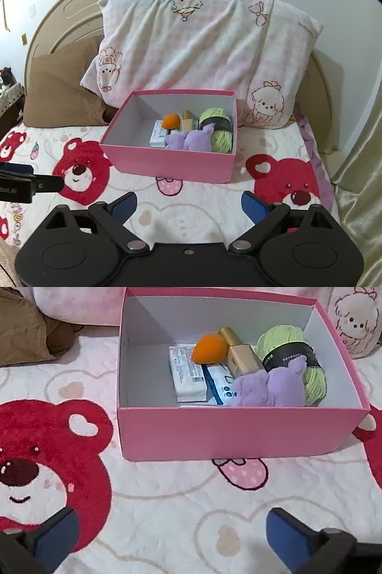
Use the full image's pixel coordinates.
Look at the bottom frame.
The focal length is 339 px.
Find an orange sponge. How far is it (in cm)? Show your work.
Position in the image: (208, 348)
Edge pixels: (194, 347), (228, 349)
Apparent size = √((228 − 194)² + (349 − 347)²) = 34 px
True size ≈ 4.7 cm
Depth = focal length × true size / apparent size = 339 × 4.7 / 34 = 46.9 cm
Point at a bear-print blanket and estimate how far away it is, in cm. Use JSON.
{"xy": [20, 471], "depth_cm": 38.0}
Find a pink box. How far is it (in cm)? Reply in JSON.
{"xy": [238, 434], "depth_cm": 36.2}
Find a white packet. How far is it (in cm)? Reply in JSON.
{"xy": [185, 374], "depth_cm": 45.2}
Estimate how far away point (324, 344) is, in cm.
43.2
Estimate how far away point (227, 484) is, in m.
0.394
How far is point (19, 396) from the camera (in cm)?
43.8
